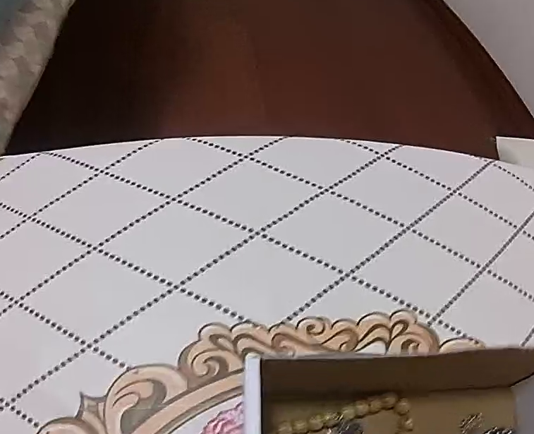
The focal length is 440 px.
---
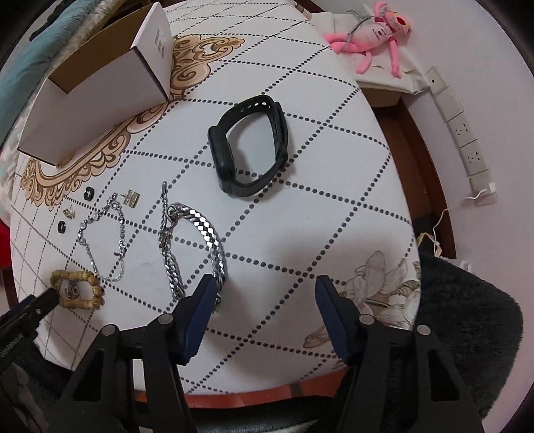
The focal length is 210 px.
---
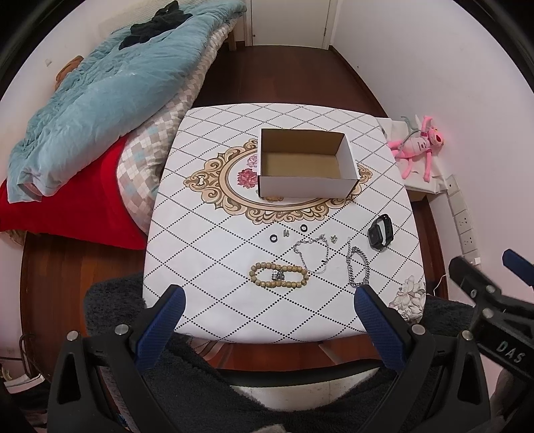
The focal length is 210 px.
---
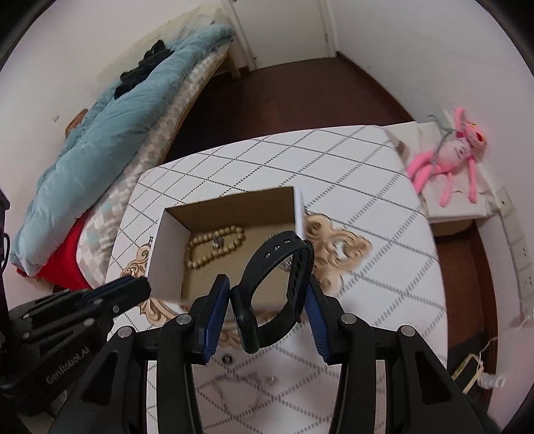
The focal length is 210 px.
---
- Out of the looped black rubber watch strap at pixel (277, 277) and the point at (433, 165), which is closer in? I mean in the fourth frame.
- Weighing the looped black rubber watch strap at pixel (277, 277) against the point at (433, 165) for camera distance, the nearer is the looped black rubber watch strap at pixel (277, 277).
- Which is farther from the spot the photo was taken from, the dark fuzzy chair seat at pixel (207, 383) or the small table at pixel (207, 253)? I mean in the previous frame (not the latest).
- Of the dark fuzzy chair seat at pixel (207, 383) and the small table at pixel (207, 253), the more remote from the camera is the small table.
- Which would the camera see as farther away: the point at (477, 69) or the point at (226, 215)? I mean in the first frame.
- Of the pair the point at (477, 69) and the point at (226, 215), the one farther out is the point at (477, 69).
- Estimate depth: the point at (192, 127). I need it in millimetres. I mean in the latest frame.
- Looking through the camera, the point at (192, 127) is about 1361 millimetres away.
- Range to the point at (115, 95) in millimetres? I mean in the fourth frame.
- The range from the camera to the point at (115, 95) is 967 millimetres.
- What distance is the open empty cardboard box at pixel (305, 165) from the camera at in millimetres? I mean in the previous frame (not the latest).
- The open empty cardboard box at pixel (305, 165) appears at a camera distance of 421 millimetres.
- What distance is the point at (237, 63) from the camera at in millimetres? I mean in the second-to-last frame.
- The depth of the point at (237, 63) is 1388 millimetres.
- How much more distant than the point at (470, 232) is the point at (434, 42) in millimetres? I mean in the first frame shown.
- Compared with the point at (470, 232), the point at (434, 42) is farther from the lens by 1041 millimetres.
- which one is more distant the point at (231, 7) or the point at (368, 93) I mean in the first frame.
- Given the point at (231, 7) and the point at (368, 93), the farther one from the lens is the point at (231, 7).
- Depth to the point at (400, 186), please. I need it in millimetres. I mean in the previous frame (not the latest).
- In camera coordinates, the point at (400, 186) has a depth of 413 millimetres.
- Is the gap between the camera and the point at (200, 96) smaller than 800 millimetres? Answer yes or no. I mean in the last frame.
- No.
